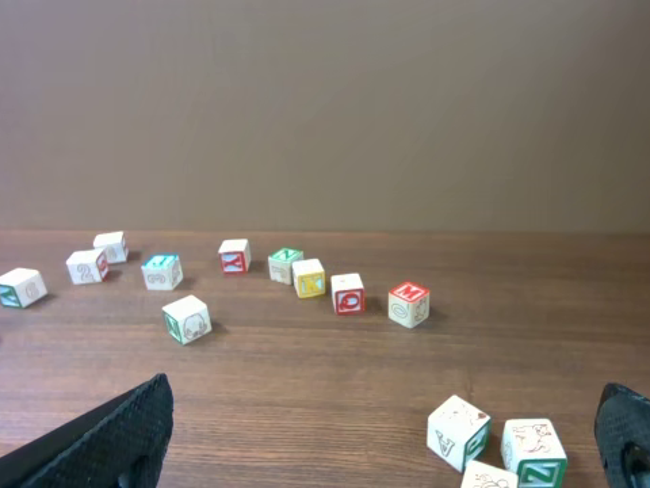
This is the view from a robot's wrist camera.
Input: how far should the hand go to the side and up or down to be in front of the cat cube at [459, 422]
Measure in cm.
Output: 4.9 right, 15.7 down
